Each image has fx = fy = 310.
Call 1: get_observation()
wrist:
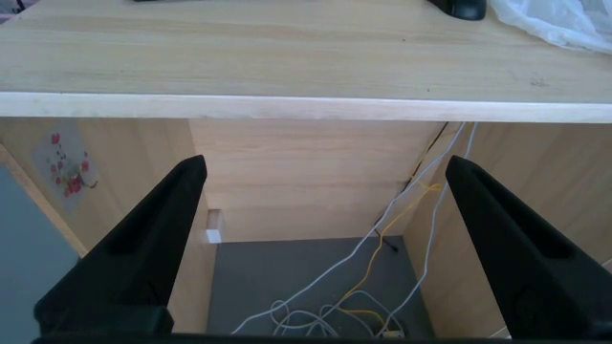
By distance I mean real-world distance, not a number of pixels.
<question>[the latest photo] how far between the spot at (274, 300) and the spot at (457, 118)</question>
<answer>About 93.7 centimeters.</answer>
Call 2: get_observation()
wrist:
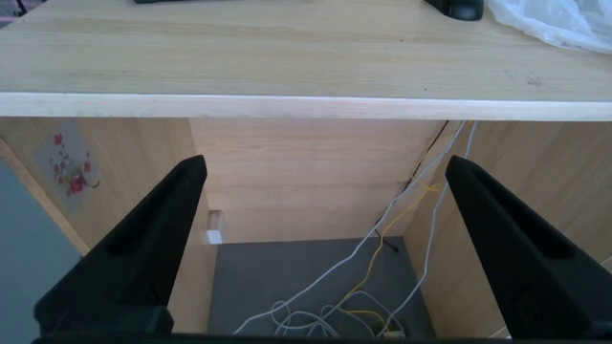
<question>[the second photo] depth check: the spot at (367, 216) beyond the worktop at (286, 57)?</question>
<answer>Yes.</answer>
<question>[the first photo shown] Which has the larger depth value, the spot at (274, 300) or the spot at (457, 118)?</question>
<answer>The spot at (274, 300).</answer>
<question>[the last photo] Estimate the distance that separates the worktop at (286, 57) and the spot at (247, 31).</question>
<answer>About 5.7 centimeters.</answer>
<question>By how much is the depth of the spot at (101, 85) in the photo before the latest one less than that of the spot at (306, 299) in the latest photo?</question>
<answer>83.4 centimeters.</answer>
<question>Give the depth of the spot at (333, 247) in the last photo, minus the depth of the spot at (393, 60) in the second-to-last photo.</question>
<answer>91.7 centimeters.</answer>
